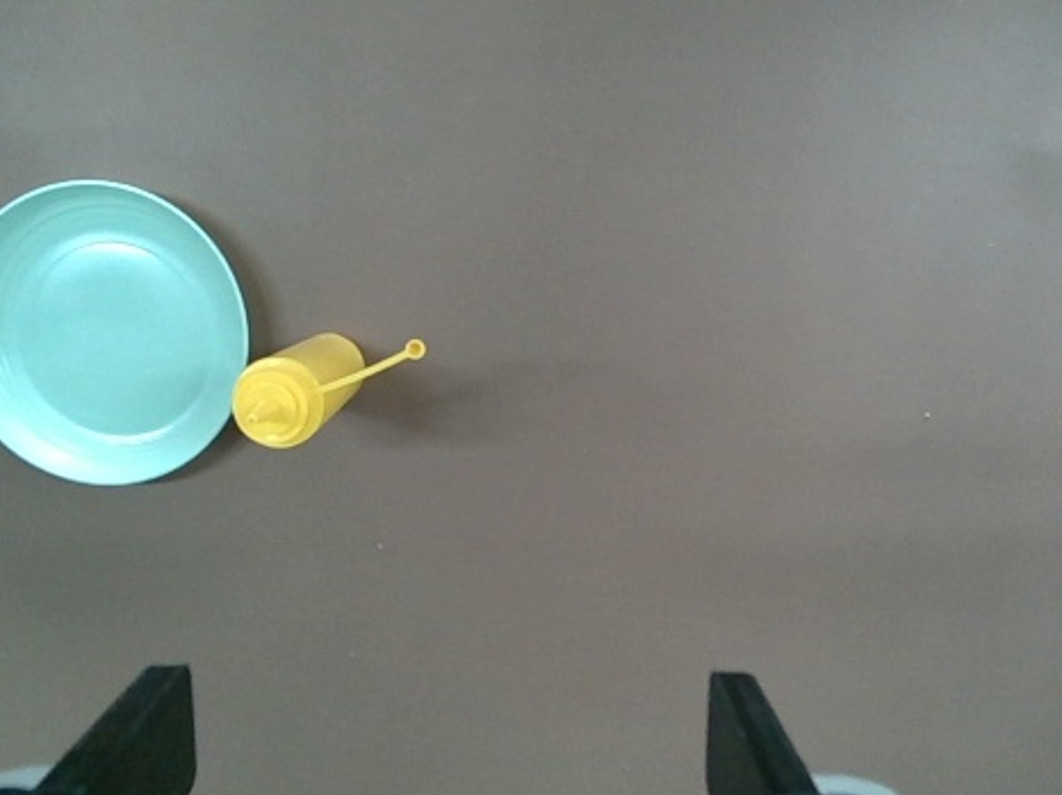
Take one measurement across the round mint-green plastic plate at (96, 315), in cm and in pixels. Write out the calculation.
Physical size ≈ 19.6 cm
Edge pixels: (53, 472), (139, 191)
Apparent size = √((139 − 53)² + (472 − 191)²) = 294 px
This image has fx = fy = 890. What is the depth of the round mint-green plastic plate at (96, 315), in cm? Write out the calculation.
Distance = focal length × physical size / apparent size = 890 × 19.6 / 294 = 59.3 cm
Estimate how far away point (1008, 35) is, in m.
0.553
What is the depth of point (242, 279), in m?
0.585
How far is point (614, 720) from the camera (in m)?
0.622
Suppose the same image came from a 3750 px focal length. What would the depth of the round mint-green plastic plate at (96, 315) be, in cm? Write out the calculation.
Distance = focal length × physical size / apparent size = 3750 × 19.6 / 294 = 250.0 cm
